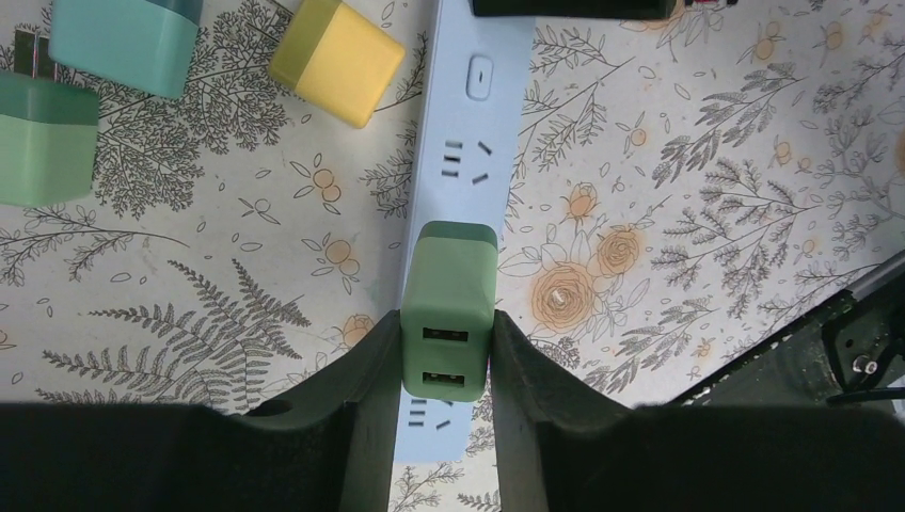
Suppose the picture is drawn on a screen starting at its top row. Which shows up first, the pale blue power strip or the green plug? The pale blue power strip
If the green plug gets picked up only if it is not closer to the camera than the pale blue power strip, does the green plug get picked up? No
